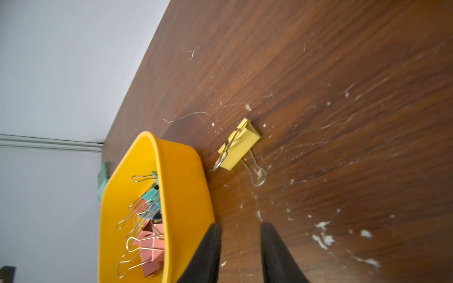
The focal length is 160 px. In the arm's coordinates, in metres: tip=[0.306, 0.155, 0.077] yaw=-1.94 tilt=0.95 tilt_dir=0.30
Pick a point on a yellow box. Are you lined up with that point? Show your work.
Yellow box: at (167, 157)
Going straight down, the gripper lands at: (278, 217)
Offset right in the image ≈ -0.091 m
Offset up in the image ≈ 0.050 m
Image right, in the arm's axes = (cos(yaw), sin(yaw)) = (cos(-1.94), sin(-1.94)) = (-0.361, -0.933)
Image up, in the arm's axes = (-sin(yaw), cos(yaw)) = (0.933, -0.361)
Move = offset right × image right + offset up × image up = -0.091 × (-0.361, -0.933) + 0.050 × (0.933, -0.361) = (0.080, 0.067) m
Target = tip + move = (0.306, 0.155) + (0.080, 0.067) = (0.386, 0.222) m
Distance to move = √(0.080² + 0.067²) = 0.104 m
Lined up (within 0.02 m)? 0.104 ≥ 0.02, so no
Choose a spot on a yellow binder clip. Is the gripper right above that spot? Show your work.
Yellow binder clip: at (244, 137)
Going straight down, the gripper lands at: (278, 217)
Offset right in the image ≈ -0.024 m
Offset up in the image ≈ 0.069 m
Image right, in the arm's axes = (cos(yaw), sin(yaw)) = (cos(-1.94), sin(-1.94)) = (-0.361, -0.933)
Image up, in the arm's axes = (-sin(yaw), cos(yaw)) = (0.933, -0.361)
Move = offset right × image right + offset up × image up = -0.024 × (-0.361, -0.933) + 0.069 × (0.933, -0.361) = (0.073, -0.003) m
Target = tip + move = (0.306, 0.155) + (0.073, -0.003) = (0.379, 0.152) m
Distance to move = √(0.073² + (-0.003)²) = 0.073 m
Lined up (within 0.02 m)? 0.073 ≥ 0.02, so no
